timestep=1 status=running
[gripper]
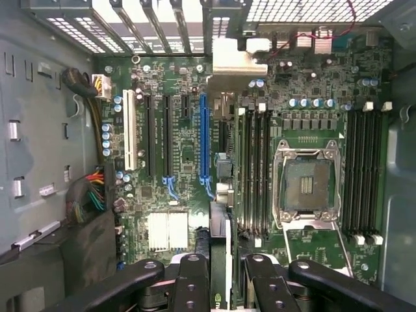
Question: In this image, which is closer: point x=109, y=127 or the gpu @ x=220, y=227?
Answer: the gpu @ x=220, y=227

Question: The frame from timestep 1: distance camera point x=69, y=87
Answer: around 22.1 cm

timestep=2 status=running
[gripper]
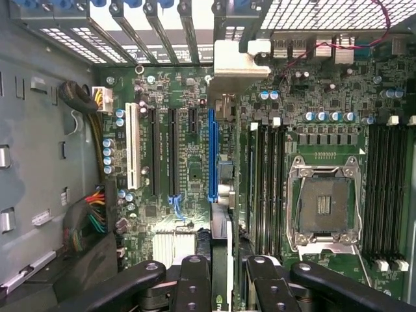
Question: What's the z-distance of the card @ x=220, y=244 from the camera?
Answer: around 12.8 cm

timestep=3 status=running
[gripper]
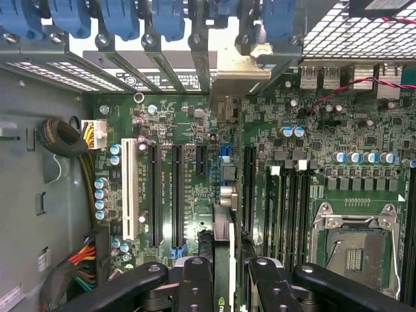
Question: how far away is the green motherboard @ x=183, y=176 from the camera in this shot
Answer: around 22.2 cm

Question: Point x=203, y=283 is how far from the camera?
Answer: around 8.6 cm

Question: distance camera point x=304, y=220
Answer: around 22.1 cm

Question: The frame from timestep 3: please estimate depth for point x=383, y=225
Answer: around 21.7 cm

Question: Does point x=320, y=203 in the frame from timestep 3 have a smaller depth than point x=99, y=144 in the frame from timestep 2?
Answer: yes

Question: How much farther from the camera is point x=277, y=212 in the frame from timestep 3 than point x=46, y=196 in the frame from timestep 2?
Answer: 3.4 cm

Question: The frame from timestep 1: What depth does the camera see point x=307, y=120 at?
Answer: around 28.3 cm

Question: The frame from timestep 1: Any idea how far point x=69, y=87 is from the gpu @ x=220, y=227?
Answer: around 18.2 cm

